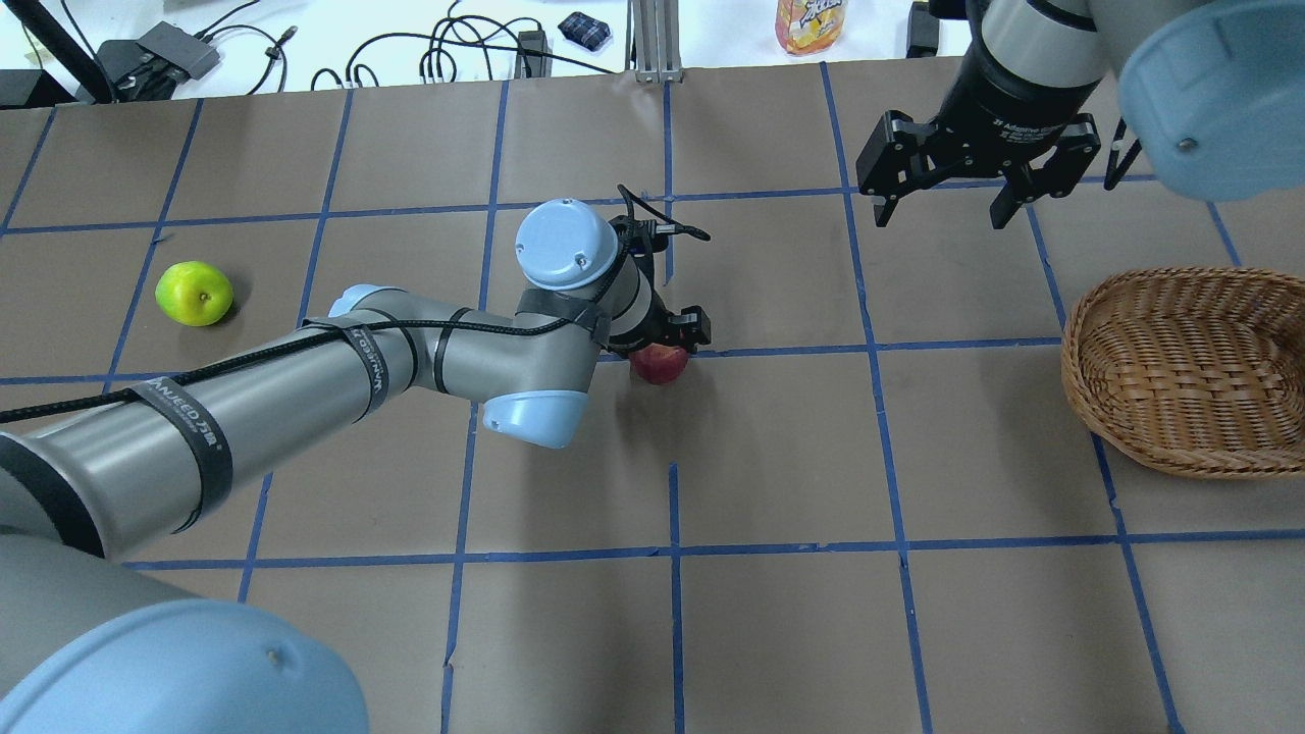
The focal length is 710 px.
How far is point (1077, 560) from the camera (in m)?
0.76
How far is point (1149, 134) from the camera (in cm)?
27.3
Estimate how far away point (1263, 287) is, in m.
0.81
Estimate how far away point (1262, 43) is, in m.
0.24
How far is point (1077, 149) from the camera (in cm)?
46.9
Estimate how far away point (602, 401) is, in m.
0.86
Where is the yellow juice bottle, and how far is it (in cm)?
(802, 28), 113.6 cm
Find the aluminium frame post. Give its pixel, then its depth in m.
(653, 48), 1.008 m
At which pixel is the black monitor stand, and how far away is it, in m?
(18, 89), 1.176 m
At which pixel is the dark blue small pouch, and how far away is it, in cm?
(586, 32), 120.3 cm
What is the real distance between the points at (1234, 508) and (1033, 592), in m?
0.25
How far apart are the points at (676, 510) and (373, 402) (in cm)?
38.4
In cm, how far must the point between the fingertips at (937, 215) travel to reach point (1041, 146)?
12.9
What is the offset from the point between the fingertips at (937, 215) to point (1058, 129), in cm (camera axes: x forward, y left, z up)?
-13.7, -1.8, 2.2
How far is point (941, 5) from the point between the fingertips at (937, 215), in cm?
15.7
